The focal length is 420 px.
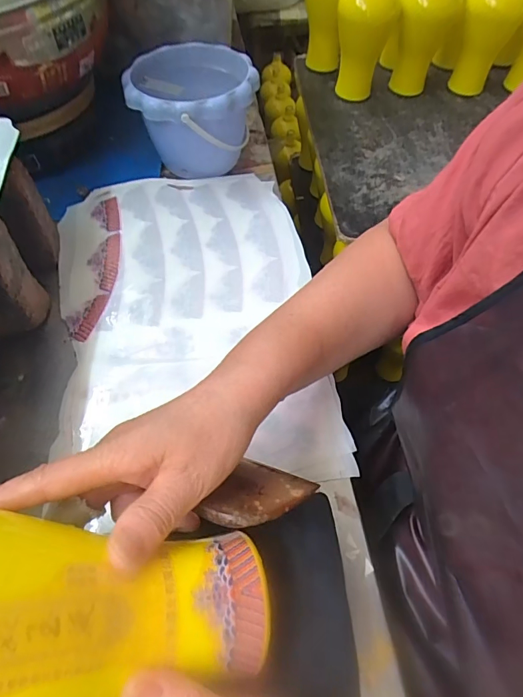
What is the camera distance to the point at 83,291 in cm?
45.8

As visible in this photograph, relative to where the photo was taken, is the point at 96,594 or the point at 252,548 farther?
the point at 252,548

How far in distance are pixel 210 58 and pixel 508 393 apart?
1.832 ft

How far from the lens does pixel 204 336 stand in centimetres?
42.2

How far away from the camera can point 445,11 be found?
2.641 feet

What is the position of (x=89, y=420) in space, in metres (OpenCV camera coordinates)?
(-0.152, 0.063, 0.372)

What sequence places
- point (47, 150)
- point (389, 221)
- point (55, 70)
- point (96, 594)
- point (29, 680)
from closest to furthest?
point (29, 680) < point (96, 594) < point (389, 221) < point (55, 70) < point (47, 150)

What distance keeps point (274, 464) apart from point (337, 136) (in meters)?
0.69

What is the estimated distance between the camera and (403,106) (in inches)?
33.81

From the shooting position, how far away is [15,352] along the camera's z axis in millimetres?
416

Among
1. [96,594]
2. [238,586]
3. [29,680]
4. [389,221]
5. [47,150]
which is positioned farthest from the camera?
[47,150]

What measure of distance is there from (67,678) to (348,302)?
0.26 meters

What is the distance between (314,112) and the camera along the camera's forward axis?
0.82 metres

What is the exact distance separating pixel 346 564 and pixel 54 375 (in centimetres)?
30.6

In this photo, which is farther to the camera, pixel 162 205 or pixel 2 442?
pixel 162 205

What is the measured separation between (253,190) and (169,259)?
159mm

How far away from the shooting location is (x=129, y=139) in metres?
0.62

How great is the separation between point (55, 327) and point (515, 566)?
16.76 inches

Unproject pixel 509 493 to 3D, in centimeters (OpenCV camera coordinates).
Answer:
(11.8, 6.9, 20.0)

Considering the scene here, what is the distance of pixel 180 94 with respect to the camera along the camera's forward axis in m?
0.55

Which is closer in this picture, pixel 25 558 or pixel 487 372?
pixel 25 558

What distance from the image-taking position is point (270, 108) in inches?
64.35

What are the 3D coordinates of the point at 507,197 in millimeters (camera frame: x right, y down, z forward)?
(124, -76, 212)
